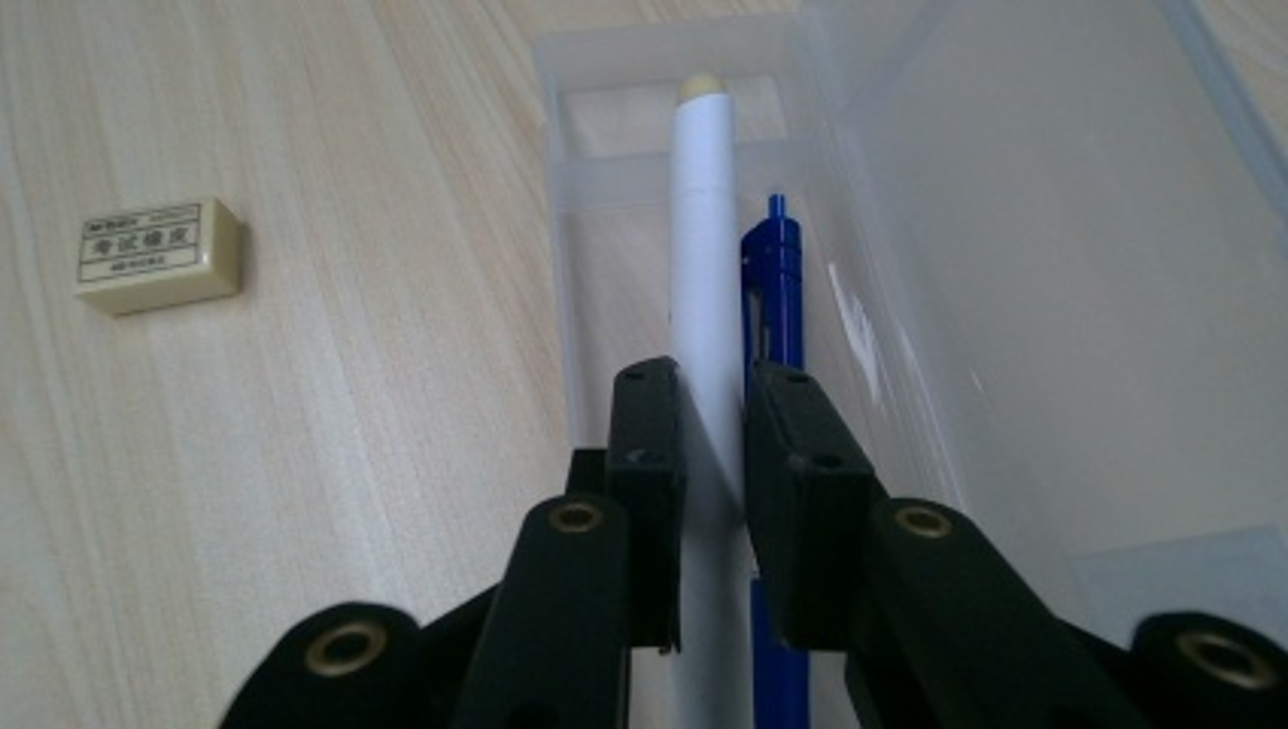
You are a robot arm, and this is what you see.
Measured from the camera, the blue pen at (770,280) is 158 millimeters away.
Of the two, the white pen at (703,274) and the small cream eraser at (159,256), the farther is the small cream eraser.
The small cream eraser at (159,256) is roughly 25 millimeters across.
